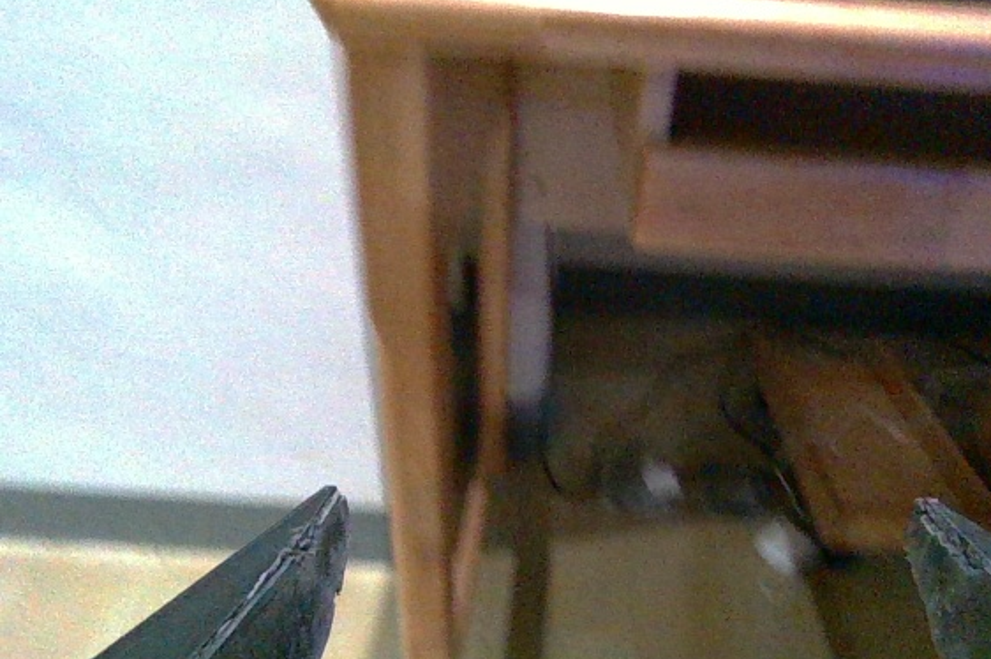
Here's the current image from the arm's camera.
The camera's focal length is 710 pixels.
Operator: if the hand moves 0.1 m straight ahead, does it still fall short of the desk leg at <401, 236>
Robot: Yes.
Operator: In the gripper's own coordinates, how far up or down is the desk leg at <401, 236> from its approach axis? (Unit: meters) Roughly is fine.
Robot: 0.05 down
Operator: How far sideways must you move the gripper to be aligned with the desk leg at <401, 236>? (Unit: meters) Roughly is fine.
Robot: 0.09 to the left
